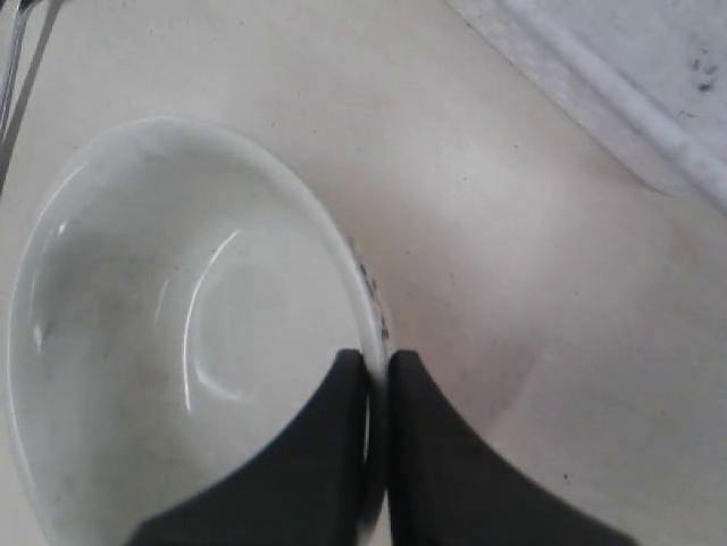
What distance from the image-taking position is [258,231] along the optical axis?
0.174m

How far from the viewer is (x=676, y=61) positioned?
0.497ft

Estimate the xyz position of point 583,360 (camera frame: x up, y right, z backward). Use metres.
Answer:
(-0.031, 0.063, -0.161)

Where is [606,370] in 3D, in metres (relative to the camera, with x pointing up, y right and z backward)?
(-0.034, 0.069, -0.159)

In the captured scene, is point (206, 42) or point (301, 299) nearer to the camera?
point (301, 299)

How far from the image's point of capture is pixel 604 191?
0.158 meters

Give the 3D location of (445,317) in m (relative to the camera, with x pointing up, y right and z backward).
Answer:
(-0.021, 0.026, -0.173)

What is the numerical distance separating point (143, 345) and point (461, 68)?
5.20 inches

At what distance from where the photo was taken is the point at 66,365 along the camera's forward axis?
6.64 inches

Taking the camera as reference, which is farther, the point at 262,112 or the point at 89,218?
the point at 262,112

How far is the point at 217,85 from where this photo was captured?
19.7 cm

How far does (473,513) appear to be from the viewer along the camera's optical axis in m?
0.061

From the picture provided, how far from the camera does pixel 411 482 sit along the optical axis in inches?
2.82

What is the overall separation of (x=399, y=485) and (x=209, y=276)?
11.2 centimetres

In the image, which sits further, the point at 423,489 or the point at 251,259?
the point at 251,259

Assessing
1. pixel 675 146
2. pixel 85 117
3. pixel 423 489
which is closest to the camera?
pixel 423 489

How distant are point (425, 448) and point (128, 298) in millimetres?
130

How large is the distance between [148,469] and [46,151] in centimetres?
13.2

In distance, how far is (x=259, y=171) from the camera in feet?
0.522

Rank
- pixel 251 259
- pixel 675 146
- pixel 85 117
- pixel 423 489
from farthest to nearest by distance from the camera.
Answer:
1. pixel 85 117
2. pixel 251 259
3. pixel 675 146
4. pixel 423 489

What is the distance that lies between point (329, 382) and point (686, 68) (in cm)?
12.8

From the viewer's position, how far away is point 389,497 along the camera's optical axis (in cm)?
10.7

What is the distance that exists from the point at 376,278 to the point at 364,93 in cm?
5.9
